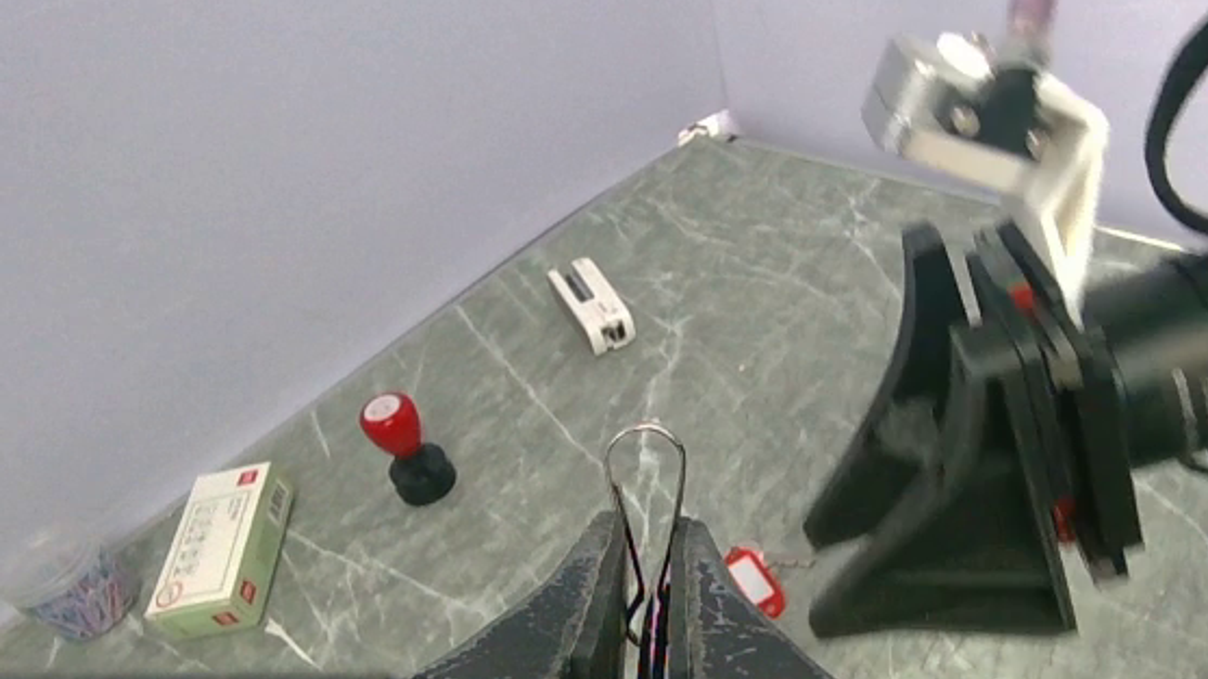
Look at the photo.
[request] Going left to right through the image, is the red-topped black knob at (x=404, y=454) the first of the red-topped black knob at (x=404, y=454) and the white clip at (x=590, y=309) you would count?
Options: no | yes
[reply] yes
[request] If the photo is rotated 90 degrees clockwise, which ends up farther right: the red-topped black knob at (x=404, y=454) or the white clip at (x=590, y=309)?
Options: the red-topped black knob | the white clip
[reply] the white clip
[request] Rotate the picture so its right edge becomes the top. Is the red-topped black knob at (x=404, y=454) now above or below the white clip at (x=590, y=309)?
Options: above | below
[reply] below
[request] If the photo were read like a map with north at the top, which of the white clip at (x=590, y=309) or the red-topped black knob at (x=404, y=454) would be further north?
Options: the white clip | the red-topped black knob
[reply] the white clip
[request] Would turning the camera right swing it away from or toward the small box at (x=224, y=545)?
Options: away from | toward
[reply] away from
